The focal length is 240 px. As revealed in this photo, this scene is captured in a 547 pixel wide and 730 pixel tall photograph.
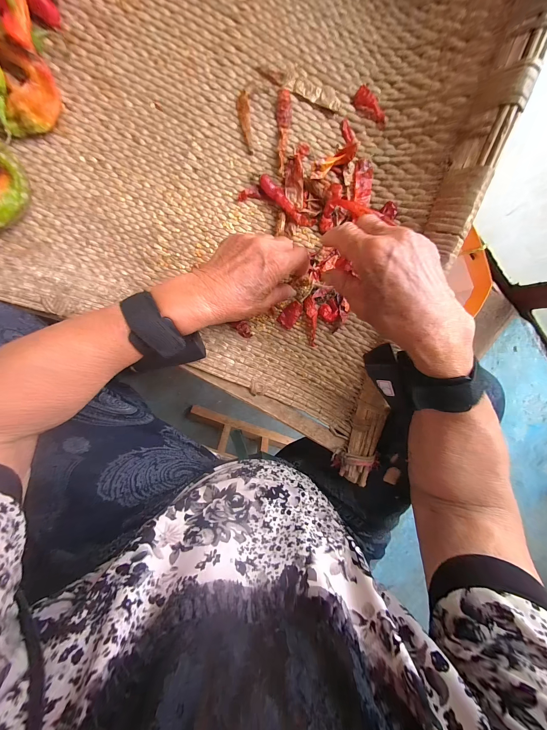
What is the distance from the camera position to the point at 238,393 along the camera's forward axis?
304mm

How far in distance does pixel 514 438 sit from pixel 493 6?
120.9 centimetres

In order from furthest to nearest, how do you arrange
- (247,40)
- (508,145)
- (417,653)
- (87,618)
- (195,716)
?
(508,145)
(247,40)
(417,653)
(87,618)
(195,716)

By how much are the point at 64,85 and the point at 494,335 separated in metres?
1.208

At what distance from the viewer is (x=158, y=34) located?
0.867 feet

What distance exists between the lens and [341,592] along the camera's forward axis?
0.212 m

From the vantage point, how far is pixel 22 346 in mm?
175

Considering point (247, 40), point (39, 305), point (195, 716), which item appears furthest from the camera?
point (247, 40)

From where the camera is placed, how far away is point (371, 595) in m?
0.204

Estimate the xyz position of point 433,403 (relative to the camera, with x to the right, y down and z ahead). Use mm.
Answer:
(136, 33, 208)

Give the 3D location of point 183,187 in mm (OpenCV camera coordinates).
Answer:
(-105, -206, 283)

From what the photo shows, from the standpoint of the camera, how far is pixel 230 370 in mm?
296

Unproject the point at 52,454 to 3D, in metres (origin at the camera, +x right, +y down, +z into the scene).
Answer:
(-0.214, 0.087, 0.236)

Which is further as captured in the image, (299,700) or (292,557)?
(292,557)

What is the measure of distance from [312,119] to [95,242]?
0.298 m

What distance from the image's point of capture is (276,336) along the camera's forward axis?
0.313 meters

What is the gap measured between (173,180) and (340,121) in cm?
22.1

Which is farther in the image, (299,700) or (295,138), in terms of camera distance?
(295,138)

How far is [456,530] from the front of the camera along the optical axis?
226 millimetres

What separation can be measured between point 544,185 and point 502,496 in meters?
0.840

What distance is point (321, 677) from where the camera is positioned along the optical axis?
152mm

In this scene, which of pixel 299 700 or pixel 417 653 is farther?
pixel 417 653
